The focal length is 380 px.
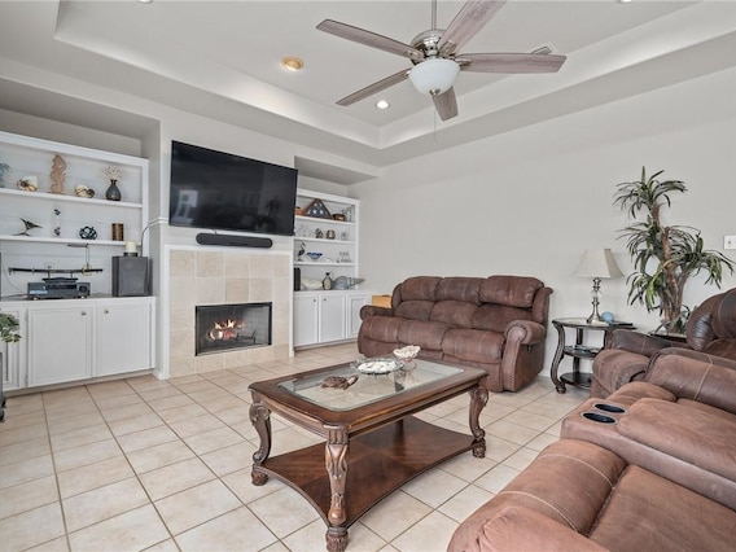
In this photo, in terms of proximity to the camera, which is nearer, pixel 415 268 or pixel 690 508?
pixel 690 508

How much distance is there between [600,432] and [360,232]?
515cm

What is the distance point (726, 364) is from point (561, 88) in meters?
2.54

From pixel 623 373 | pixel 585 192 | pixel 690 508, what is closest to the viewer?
pixel 690 508

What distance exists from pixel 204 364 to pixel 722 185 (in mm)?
5006

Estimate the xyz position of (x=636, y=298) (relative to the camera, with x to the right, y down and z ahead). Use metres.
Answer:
(2.41, 0.20, 3.38)

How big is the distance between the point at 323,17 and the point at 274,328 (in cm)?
323

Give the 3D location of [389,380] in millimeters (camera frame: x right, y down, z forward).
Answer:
(123, 597, 2179)

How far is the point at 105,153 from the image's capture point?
3.85 metres

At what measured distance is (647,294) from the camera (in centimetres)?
300

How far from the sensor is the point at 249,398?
3257 mm

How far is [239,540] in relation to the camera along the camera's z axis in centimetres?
157

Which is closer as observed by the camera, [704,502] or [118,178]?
[704,502]

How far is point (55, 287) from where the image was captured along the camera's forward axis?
3460 millimetres

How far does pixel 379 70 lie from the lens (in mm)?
3528

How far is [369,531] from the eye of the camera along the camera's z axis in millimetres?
1630

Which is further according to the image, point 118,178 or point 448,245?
point 448,245

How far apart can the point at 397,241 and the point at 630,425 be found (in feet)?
14.8

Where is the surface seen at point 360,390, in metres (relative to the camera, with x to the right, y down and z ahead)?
(-0.04, 0.60, 1.98)

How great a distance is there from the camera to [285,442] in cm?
247

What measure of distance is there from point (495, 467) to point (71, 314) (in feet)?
12.1

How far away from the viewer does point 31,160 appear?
3.71m

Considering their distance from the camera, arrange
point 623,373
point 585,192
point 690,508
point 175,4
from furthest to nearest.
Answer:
point 585,192 → point 175,4 → point 623,373 → point 690,508
